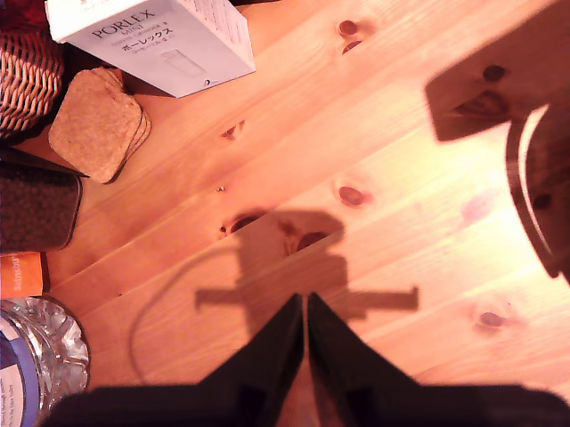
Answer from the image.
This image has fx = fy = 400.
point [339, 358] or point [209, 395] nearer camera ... Point [209, 395]
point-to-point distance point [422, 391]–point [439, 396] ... 0.002 m
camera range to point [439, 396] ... 0.055 m
